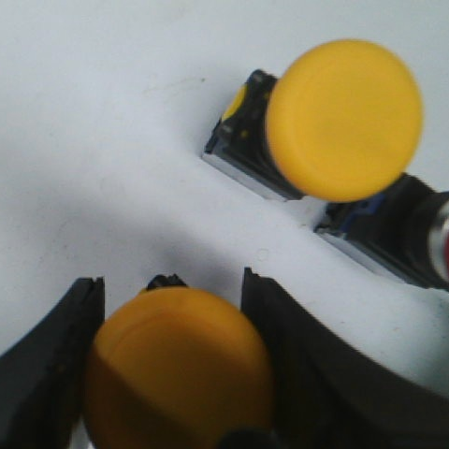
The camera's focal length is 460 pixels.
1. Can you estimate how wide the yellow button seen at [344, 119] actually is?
about 3.7 centimeters
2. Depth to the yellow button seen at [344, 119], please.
about 10.8 centimeters
